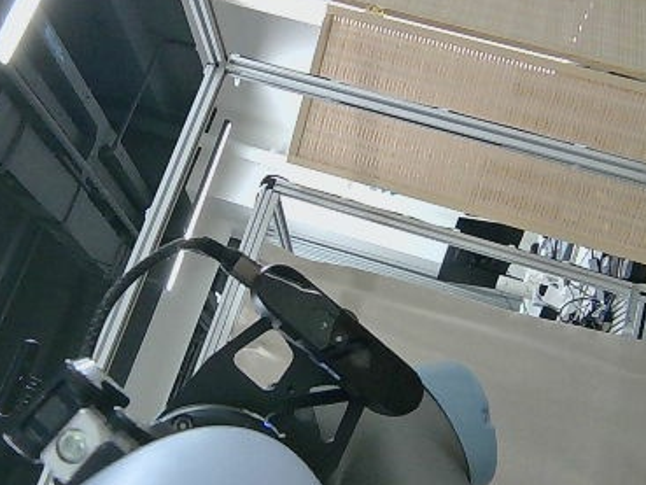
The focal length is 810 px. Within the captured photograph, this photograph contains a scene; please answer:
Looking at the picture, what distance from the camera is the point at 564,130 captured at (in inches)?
71.34

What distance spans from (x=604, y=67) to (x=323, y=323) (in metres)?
1.68

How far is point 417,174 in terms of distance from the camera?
1888 mm

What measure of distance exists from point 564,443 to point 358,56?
0.98 m

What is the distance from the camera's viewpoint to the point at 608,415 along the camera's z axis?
5.915 feet

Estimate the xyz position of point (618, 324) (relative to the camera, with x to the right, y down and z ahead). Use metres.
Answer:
(0.697, 0.193, 1.941)

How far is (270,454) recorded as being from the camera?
0.459 feet

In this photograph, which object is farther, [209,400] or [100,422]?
[209,400]

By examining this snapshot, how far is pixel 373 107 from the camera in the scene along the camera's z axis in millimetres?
1411

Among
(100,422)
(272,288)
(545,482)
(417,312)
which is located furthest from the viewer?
(417,312)

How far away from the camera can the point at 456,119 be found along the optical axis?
1384mm

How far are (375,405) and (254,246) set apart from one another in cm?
164.0

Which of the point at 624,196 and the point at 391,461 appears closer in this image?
the point at 391,461

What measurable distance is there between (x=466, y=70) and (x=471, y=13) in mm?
203

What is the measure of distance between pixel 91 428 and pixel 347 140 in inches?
65.74

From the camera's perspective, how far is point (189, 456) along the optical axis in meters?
0.13

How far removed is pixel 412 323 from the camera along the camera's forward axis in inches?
74.18

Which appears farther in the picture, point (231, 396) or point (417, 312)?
point (417, 312)

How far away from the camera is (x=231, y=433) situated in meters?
0.14

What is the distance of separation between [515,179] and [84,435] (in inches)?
67.14

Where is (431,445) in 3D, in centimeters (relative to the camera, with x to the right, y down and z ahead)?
(5.5, 10.4, 42.3)

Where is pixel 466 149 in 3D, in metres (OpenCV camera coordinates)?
(0.335, -0.217, 1.890)

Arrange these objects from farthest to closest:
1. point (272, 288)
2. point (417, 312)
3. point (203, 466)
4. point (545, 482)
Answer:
point (417, 312), point (545, 482), point (272, 288), point (203, 466)
